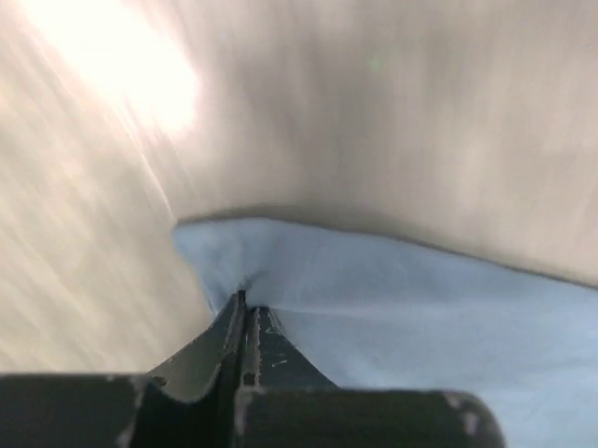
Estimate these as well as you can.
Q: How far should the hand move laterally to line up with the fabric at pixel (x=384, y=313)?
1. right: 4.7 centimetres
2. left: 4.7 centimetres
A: 1
